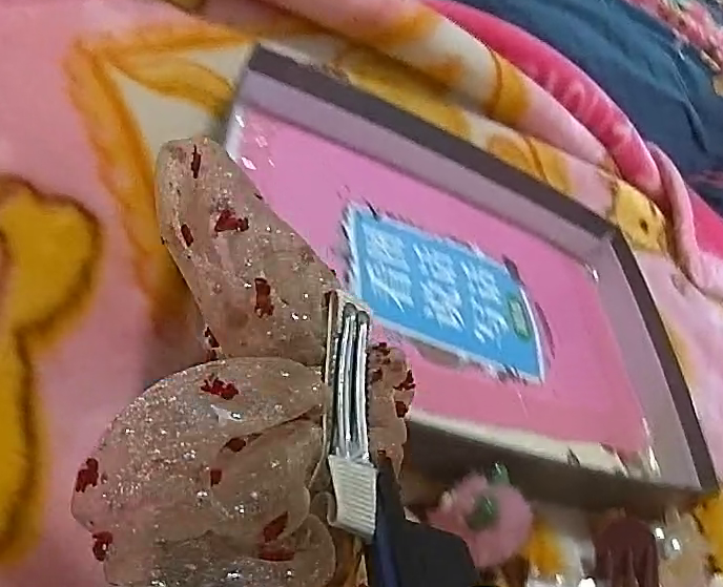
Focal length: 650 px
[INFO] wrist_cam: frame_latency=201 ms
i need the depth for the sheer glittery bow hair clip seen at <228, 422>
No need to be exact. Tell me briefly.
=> The depth is 101 mm.
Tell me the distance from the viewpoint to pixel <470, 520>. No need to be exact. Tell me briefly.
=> Pixel <470, 520> sits about 228 mm away.
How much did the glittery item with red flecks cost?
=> Can't tell from the photo
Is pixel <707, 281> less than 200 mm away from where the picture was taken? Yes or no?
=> No
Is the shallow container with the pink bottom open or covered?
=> It is open, with no lid over it.
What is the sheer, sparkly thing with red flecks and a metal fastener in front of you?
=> It is a bow hair clip.
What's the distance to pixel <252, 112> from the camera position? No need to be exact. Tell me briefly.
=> The camera is 374 mm from pixel <252, 112>.
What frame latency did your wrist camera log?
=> 201 ms
